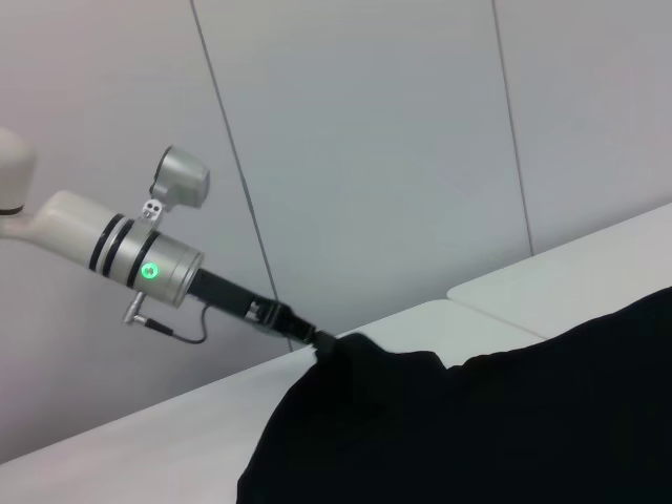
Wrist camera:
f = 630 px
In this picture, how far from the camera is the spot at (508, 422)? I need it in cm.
approximately 53.3 cm
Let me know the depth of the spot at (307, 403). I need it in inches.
approximately 25.0 in
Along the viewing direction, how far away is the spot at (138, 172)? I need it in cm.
approximately 77.5 cm
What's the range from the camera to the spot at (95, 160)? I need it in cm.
approximately 75.7 cm
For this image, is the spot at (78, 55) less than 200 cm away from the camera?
yes
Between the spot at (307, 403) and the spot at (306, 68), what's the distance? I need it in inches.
approximately 16.4 in
